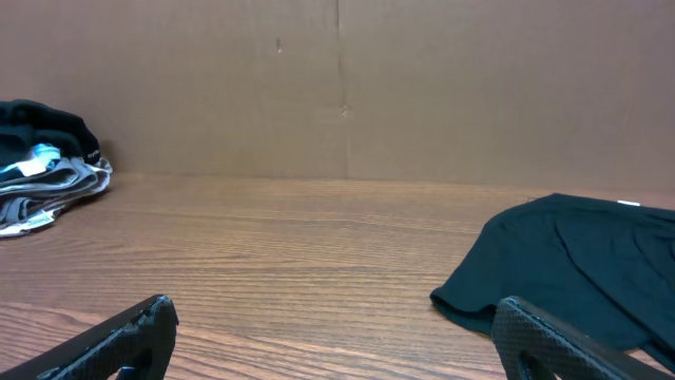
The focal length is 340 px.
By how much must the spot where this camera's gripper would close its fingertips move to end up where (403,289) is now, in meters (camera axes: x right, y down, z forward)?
(0.075, 0.075, 0.277)

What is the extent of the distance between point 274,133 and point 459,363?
479 mm

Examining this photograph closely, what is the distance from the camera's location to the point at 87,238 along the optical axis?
0.503 meters

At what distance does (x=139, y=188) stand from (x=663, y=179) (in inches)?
35.87

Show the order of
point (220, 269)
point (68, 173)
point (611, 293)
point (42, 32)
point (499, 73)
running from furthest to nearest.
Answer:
point (42, 32), point (68, 173), point (499, 73), point (220, 269), point (611, 293)

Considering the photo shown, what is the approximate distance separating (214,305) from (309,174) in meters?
0.344

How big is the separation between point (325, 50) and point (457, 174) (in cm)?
30.9

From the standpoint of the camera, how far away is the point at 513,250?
16.20 inches

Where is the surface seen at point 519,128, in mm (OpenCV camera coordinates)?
(298, -97, 548)

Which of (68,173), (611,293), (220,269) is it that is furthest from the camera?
(68,173)

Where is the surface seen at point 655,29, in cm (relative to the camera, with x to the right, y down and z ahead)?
(43.2, -21.5, 45.8)

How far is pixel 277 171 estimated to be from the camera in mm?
672

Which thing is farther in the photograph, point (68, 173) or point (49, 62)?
point (49, 62)

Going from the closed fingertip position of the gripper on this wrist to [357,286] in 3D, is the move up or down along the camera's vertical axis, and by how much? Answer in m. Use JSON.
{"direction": "down", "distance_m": 0.074}

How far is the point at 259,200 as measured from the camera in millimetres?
589

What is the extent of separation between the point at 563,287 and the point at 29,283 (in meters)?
0.612

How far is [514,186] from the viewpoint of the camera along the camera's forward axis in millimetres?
586

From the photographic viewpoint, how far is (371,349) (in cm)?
30.4

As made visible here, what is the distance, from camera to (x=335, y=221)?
0.512 metres

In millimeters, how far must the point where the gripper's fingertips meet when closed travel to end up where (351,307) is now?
272

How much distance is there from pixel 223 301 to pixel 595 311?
37.0 centimetres

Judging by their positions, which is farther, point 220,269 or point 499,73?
point 499,73

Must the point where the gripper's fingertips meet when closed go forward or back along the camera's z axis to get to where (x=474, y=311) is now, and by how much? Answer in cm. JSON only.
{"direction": "forward", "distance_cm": 23.4}

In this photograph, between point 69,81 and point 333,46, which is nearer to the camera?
point 333,46

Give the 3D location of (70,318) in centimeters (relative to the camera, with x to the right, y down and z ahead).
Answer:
(-27.8, 13.6, 35.6)

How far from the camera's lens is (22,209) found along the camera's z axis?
0.516 m

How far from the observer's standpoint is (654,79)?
482 millimetres
